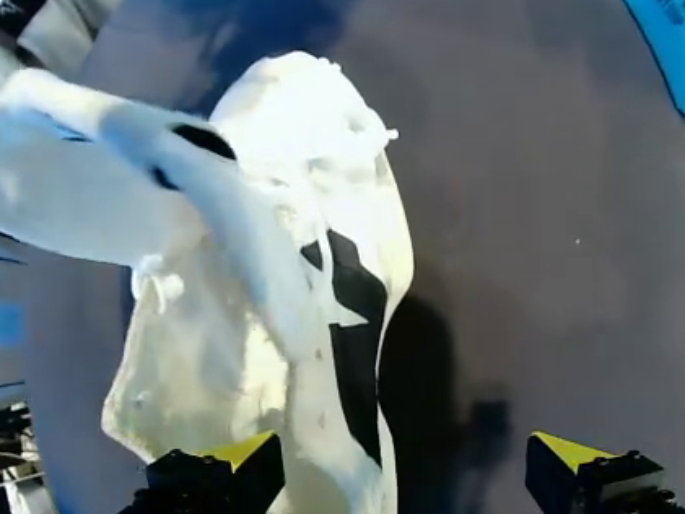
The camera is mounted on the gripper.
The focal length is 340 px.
From the camera's point of view, is pixel (x=192, y=75) or pixel (x=544, y=41) farther away?
That's pixel (x=192, y=75).
Need depth of pixel (x=532, y=513) from the camera. Answer in centimetres.
Its depth is about 14cm.
Work out how far pixel (x=529, y=360) is from the camera's viewpoint. Answer in centimetres.
Its depth is about 17cm.
Camera-to-pixel (x=519, y=451) range, in centimetres?
Somewhere near 16cm.
Estimate how far pixel (x=519, y=451) lies from pixel (x=192, y=75) in the physical scene. Answer in centimetres.
Approximately 36cm.
how far away is pixel (x=389, y=129) from the camera in this shot
Answer in centimetres.
Somewhere near 20cm.
What distance is pixel (x=677, y=454) from the camera at, in centimetres?
13cm, roughly.
